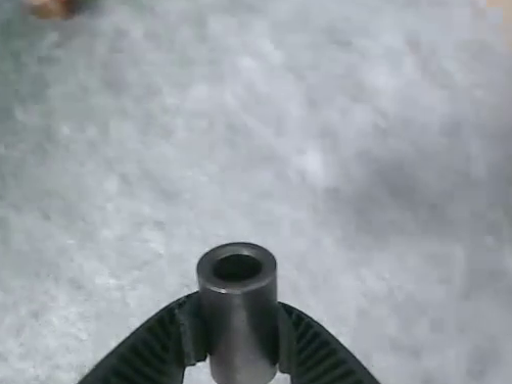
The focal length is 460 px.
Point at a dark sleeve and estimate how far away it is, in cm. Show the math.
Location: (237, 318)
Edges: (206, 318), (277, 315)
Size in the image = sqrt((277 - 206)^2 + (318 - 315)^2) = 71 px
Real size ≈ 1.9 cm
Depth = focal length * real size / size in the image = 460 * 1.9 / 71 = 12.3 cm
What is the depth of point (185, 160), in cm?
18.5
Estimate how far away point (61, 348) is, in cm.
22.8
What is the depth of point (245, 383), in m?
0.125
